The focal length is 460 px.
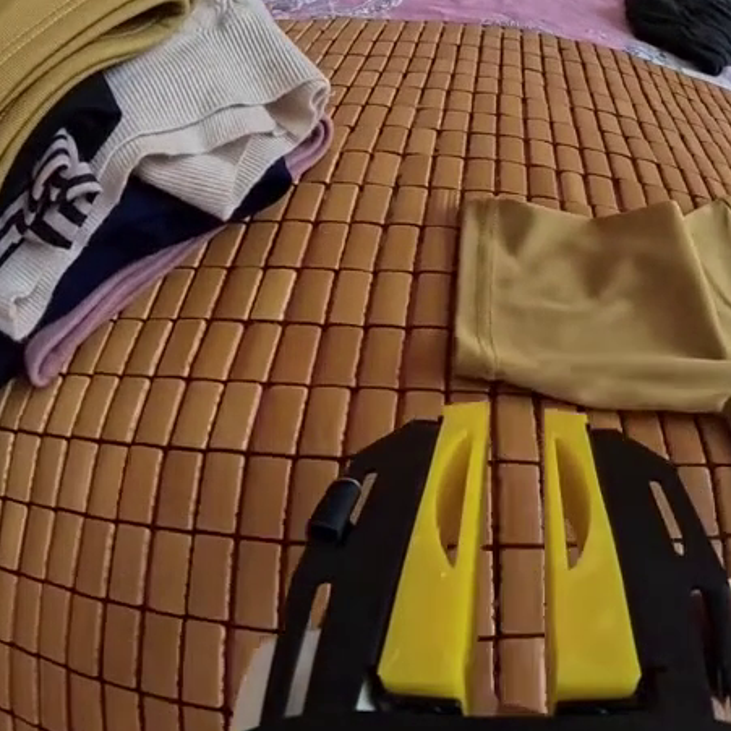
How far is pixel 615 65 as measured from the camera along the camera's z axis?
1.283ft

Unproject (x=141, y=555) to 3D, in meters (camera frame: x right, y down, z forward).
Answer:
(-0.107, 0.080, 0.193)

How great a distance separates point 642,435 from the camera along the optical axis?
0.19 m

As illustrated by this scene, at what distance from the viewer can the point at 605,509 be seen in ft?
0.25

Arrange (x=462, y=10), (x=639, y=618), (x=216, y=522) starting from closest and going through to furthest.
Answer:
(x=639, y=618) → (x=216, y=522) → (x=462, y=10)

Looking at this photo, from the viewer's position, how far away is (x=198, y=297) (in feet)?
0.85

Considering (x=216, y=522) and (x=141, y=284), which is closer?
(x=216, y=522)

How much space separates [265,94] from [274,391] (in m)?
0.15

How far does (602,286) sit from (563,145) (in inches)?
5.80

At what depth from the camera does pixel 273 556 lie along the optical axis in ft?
0.60

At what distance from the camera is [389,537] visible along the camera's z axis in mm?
82

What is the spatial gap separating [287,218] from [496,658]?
10.27 inches

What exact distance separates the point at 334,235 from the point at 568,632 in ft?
0.81

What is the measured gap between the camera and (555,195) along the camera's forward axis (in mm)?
275

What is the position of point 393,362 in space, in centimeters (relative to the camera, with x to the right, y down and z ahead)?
(1.3, -0.2, 22.3)

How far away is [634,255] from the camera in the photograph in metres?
0.23

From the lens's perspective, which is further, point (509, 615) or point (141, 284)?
point (141, 284)

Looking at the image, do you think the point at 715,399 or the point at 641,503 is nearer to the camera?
the point at 641,503

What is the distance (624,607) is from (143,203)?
0.25 m

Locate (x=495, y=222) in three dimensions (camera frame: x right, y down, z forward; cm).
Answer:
(7.4, -8.8, 26.4)

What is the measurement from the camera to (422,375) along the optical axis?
21.7cm

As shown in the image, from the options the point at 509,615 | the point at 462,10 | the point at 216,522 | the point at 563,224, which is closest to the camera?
the point at 509,615

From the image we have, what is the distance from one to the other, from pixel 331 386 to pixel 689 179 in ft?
1.03
